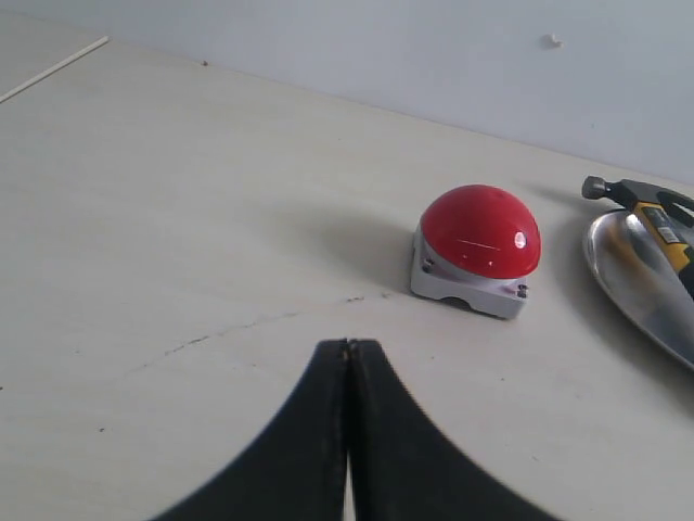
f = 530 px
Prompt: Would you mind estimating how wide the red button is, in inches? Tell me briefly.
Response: I'd say 3.4 inches.

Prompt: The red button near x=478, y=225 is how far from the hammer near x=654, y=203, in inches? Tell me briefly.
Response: Estimated: 10.2 inches.

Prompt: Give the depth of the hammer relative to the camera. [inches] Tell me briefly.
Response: Roughly 20.9 inches.

